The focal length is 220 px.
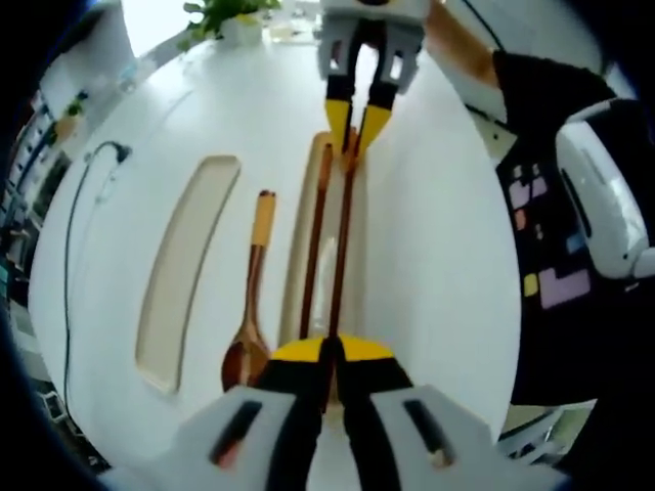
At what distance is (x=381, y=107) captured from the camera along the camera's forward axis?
0.140 metres

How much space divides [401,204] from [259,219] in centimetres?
12.5

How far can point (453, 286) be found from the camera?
0.157 m

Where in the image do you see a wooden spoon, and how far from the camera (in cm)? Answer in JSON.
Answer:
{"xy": [251, 307], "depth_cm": 14.1}

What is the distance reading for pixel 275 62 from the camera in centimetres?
33.9

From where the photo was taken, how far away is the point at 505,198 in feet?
0.666

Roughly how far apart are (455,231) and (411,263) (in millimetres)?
60

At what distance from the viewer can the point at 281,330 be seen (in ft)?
0.455

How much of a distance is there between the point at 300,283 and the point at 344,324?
0.043 m

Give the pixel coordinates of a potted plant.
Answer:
(230, 15)

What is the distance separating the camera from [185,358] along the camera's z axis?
0.122m

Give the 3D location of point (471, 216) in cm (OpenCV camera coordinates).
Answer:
(14.2, -2.7, 18.7)

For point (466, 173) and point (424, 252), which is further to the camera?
point (466, 173)

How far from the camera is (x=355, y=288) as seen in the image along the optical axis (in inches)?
6.04

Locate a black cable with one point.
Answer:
(68,235)

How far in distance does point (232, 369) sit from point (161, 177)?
9.35 inches

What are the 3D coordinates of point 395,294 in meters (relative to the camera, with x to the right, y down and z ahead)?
(0.046, 0.039, 0.153)

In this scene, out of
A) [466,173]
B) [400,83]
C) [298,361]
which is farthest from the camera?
[466,173]

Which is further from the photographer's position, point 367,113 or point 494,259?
point 494,259

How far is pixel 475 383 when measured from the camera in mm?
122
